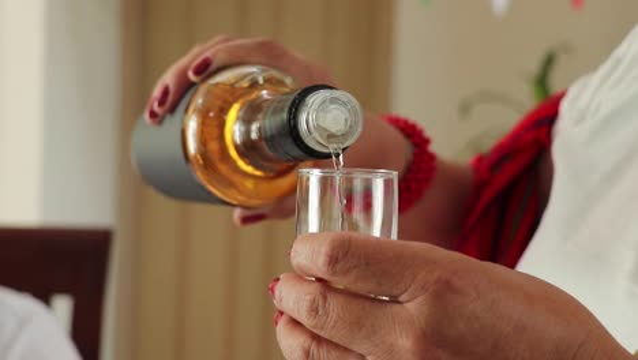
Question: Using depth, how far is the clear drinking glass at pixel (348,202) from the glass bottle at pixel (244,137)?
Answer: About 16.5 cm, straight-line.

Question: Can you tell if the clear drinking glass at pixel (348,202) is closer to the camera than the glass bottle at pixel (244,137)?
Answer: yes

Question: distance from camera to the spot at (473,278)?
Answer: It's about 58.3 cm away.

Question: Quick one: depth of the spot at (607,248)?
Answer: 77.3 cm or so.

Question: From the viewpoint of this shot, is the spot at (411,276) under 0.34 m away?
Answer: no

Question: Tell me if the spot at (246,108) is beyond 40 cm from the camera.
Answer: yes

